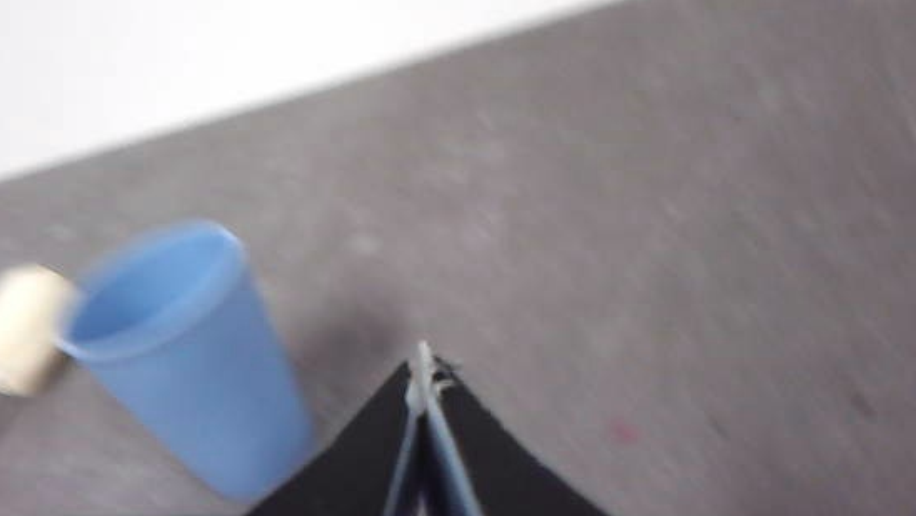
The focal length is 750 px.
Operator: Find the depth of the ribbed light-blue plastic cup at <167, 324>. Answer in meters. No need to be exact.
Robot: 0.29 m
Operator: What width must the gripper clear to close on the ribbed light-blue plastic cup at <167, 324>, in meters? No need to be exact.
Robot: 0.07 m
